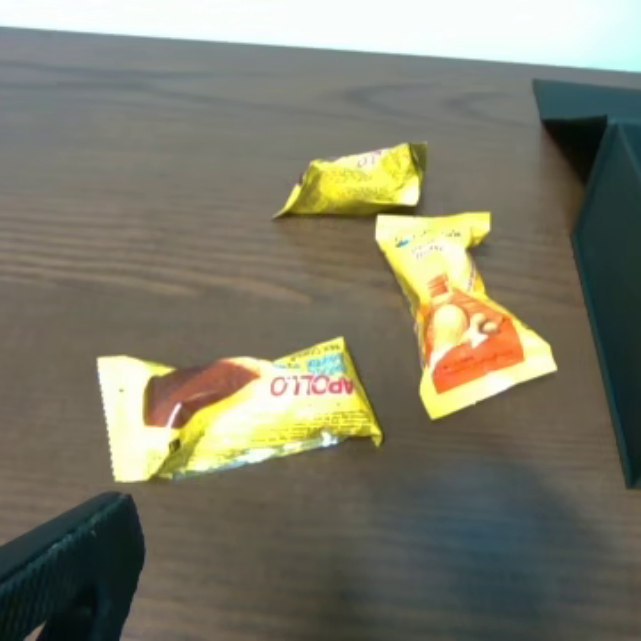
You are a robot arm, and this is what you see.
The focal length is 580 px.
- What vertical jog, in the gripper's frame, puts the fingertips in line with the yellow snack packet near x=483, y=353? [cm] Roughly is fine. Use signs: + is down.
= 6
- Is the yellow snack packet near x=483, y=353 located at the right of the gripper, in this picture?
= yes
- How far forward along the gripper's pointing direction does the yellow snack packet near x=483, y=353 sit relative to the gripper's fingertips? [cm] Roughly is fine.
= 17
